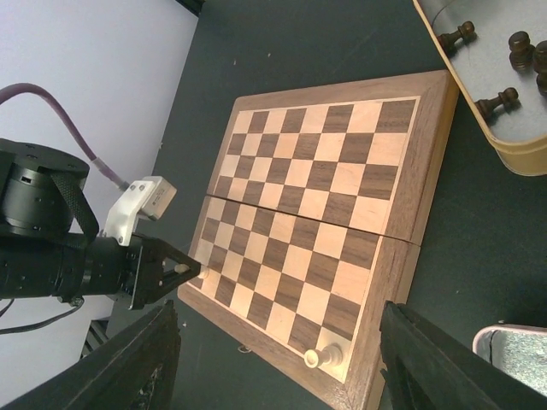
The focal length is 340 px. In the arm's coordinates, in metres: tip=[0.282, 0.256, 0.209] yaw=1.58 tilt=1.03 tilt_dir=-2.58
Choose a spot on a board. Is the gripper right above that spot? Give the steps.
Board: at (310, 228)
Spot straight below the gripper: (468, 329)
Offset right in the image ≈ -0.114 m
Offset up in the image ≈ 0.093 m
Image right, in the arm's axes = (cos(yaw), sin(yaw)) = (cos(1.58), sin(1.58)) = (-0.009, 1.000)
Image up, in the arm's axes = (-sin(yaw), cos(yaw)) = (-1.000, -0.009)
Move = offset right × image right + offset up × image up = -0.114 × (-0.009, 1.000) + 0.093 × (-1.000, -0.009) = (-0.092, -0.115) m
Target = tip + move = (0.282, 0.256) + (-0.092, -0.115) = (0.190, 0.141) m
Distance to move = √((-0.092)² + (-0.115)²) = 0.147 m
Lined up (within 0.02 m)? 0.147 ≥ 0.02, so no
